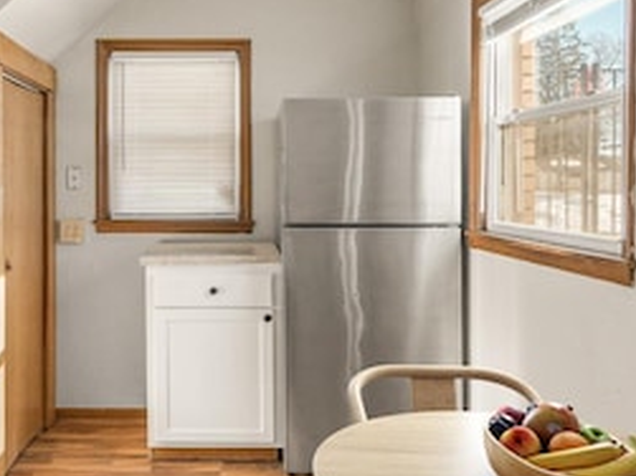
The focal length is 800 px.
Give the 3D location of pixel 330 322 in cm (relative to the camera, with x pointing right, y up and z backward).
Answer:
(4, -37, -359)

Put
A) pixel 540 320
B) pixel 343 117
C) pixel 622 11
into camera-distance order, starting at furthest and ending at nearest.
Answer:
pixel 343 117 > pixel 540 320 > pixel 622 11

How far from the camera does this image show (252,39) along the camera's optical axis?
4.24 m

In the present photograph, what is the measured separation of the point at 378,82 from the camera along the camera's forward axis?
4.36 meters

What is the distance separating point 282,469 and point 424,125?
1669mm

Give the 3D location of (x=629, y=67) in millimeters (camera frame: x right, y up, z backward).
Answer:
(806, 455, -2202)

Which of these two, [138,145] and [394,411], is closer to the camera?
[394,411]

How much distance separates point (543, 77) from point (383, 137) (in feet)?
2.56

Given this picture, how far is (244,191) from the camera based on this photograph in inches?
168

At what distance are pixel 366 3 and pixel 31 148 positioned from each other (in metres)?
1.93

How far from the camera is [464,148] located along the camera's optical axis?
362 cm

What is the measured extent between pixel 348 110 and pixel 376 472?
7.26 ft

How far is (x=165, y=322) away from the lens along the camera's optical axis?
358 centimetres

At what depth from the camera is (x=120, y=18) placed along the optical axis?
4.12 m

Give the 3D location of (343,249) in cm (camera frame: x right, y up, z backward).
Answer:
(10, -5, -357)

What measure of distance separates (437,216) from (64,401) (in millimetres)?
2217

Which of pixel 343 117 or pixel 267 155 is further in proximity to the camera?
pixel 267 155

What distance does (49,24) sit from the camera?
3.53m

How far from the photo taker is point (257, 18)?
423cm

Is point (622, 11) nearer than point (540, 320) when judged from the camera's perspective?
Yes

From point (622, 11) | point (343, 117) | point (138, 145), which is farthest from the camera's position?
point (138, 145)

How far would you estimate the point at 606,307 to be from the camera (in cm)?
231

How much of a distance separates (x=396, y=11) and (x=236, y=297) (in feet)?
6.04
